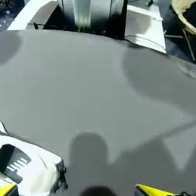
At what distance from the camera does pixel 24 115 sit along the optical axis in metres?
0.308

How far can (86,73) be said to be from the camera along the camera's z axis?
1.181ft

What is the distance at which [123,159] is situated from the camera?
286 millimetres

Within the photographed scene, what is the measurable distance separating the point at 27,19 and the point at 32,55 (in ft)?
1.831

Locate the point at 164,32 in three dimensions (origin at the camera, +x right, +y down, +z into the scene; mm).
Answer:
(736, -758, 1572)

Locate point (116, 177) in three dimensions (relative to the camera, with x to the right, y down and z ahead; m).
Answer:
(0.036, 0.145, 0.270)

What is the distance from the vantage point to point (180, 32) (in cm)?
147.7

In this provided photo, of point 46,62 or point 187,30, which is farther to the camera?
point 187,30

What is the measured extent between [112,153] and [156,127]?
0.358 feet

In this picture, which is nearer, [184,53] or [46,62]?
[46,62]

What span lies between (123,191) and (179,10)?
5.409 feet

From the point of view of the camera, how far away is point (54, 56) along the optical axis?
378mm

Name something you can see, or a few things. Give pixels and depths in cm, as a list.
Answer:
- shoe (2,157): 21.2 cm

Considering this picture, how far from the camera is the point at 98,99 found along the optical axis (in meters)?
0.334

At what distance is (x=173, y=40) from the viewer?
156.6cm

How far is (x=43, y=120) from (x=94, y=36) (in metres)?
0.259

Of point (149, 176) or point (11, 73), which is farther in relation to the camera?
point (11, 73)

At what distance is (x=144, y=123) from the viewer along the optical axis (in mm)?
319
